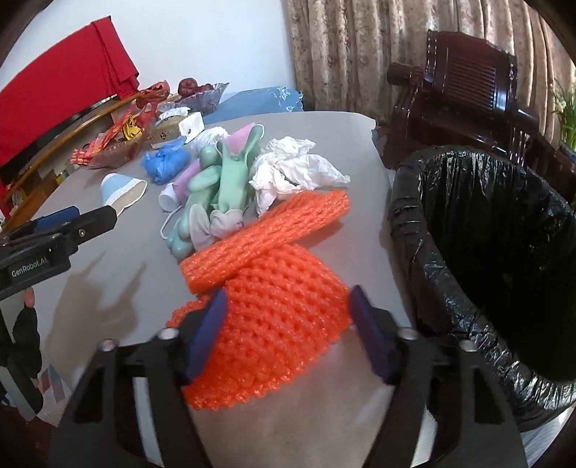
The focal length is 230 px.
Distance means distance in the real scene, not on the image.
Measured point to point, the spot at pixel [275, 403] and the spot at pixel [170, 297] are eleven centimetres apart.
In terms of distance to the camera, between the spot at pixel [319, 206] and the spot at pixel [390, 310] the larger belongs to the spot at pixel [319, 206].
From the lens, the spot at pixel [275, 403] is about ten centimetres away.
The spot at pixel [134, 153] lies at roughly forty-six centimetres from the camera.
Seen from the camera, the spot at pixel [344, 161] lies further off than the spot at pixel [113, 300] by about eleven centimetres.
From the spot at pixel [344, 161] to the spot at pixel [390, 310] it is twenty centimetres.
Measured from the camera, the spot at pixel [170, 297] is sixteen centimetres away.
